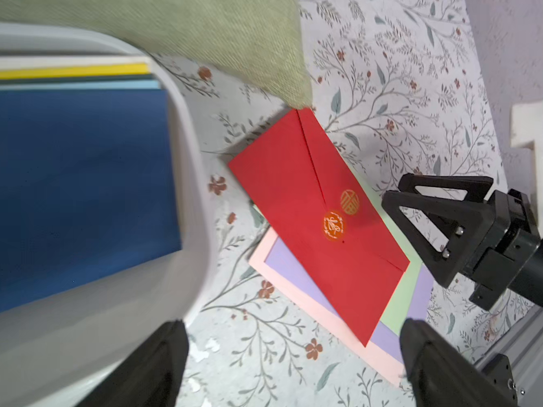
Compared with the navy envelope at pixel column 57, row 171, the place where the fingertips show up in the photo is lower.
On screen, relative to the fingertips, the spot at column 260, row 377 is lower.
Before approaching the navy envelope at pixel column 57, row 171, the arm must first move 11.8 centimeters to the left and 3.2 centimeters up.
